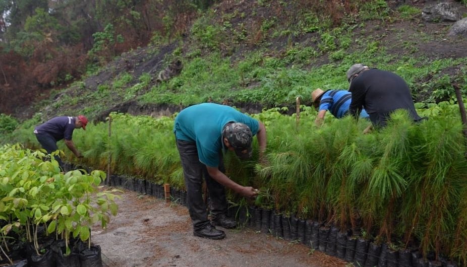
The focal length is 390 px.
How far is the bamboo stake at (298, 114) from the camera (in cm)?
433.0
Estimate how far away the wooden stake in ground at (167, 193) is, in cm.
588.1
